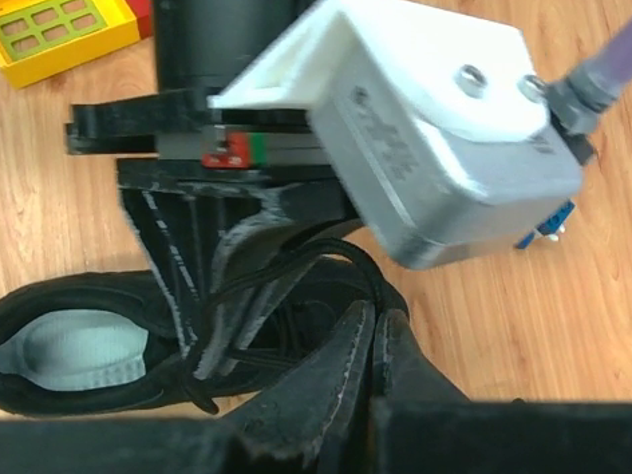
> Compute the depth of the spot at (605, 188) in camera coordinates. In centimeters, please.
I'd say 51.1 cm.
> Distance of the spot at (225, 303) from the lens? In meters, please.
0.198 m, roughly.
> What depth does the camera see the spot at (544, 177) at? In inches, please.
I'd estimate 4.0 in.
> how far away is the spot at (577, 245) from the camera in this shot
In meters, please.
I'd say 0.498 m.
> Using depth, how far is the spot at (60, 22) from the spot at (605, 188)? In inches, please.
It's about 18.8 in.
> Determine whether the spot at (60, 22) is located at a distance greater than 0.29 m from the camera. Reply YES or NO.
YES.
